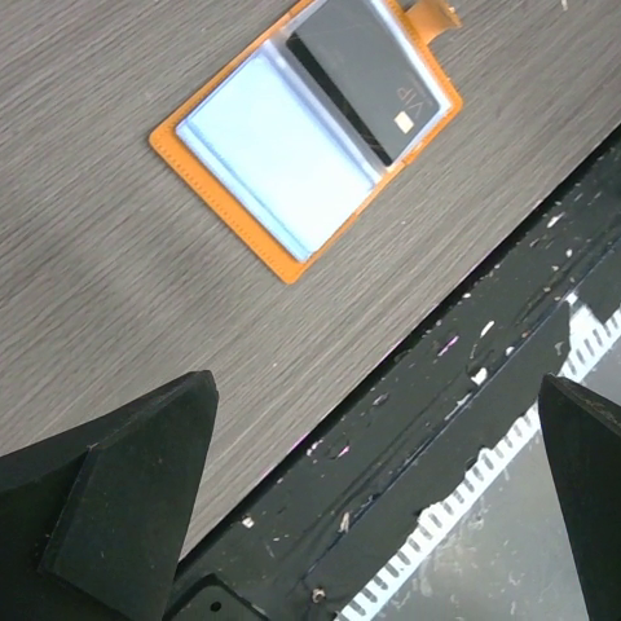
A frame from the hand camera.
<question>Still short of the black card at <342, 44> after the jaws advance 9.2 centimetres straight ahead?</question>
<answer>Yes</answer>
<question>How far in front of the tool tip does the orange card holder at <383, 136> sit along the gripper's pointing direction, ignoring sideways offset? Reply in plain English.</question>
<answer>20.1 centimetres or so.</answer>
<question>Quick one: lateral offset from the jaws to the black card at <342, 44>? Reply in plain English.</question>
<answer>It comes to 2.0 centimetres left.</answer>
